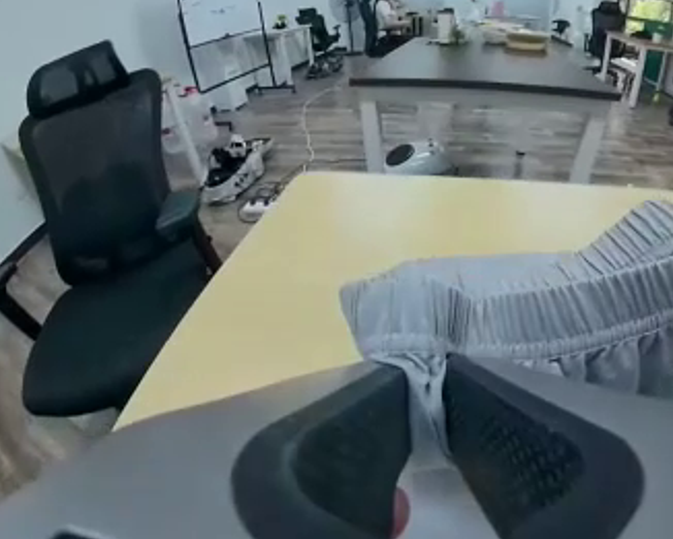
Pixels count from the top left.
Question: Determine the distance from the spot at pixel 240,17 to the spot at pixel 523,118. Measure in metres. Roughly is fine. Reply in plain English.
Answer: About 3.4 metres.

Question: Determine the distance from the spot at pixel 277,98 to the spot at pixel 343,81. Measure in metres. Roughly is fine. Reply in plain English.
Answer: About 0.9 metres.

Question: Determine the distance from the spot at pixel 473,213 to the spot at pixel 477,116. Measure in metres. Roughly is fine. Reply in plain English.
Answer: About 2.7 metres.

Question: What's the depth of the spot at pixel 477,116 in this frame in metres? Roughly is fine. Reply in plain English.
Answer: Depth: 2.4 metres.

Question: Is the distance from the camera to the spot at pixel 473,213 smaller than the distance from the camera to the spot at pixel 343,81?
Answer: yes

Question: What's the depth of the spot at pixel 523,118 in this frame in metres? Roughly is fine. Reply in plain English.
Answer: Depth: 2.2 metres.

